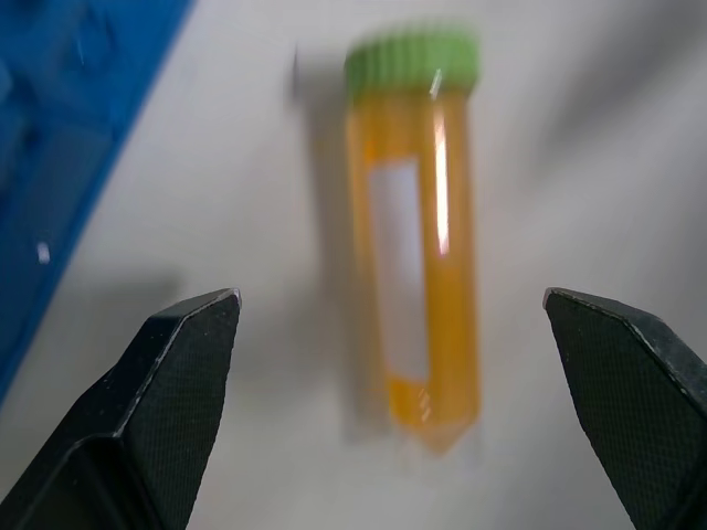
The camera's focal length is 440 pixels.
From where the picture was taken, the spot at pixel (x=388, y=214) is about 113 mm away.
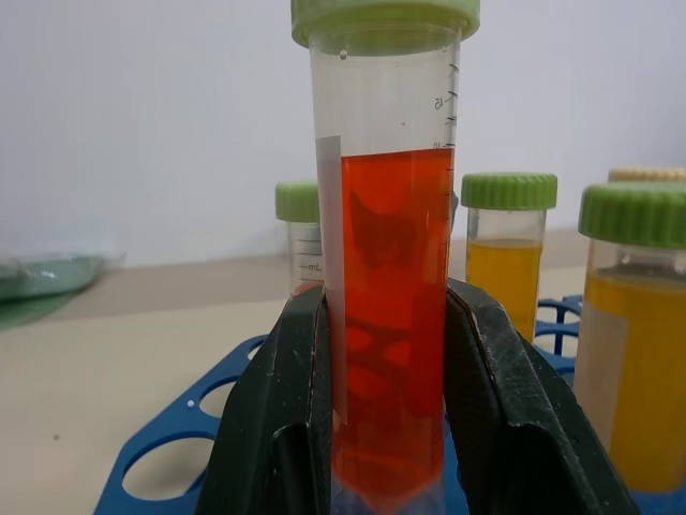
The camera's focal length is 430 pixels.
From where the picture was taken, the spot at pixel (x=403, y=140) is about 71 mm away.
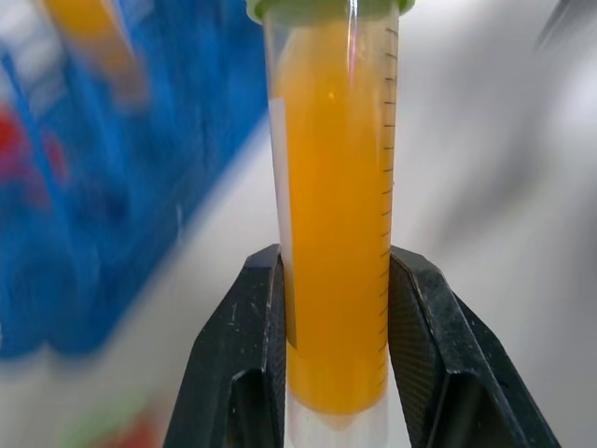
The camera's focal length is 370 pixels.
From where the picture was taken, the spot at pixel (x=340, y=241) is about 75 mm away.
